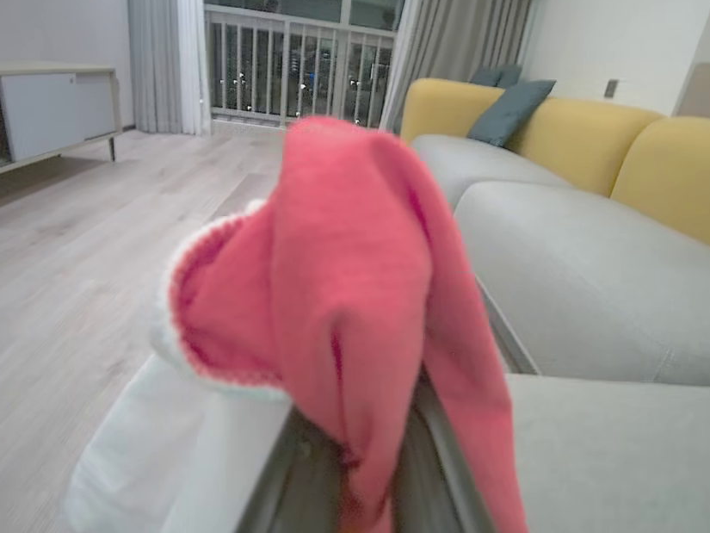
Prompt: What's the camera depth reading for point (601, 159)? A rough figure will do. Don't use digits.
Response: Six feet

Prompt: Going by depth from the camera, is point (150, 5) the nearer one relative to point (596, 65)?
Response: No

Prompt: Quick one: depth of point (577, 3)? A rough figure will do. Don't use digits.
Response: Nine feet

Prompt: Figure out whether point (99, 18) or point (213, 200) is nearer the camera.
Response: Point (213, 200)

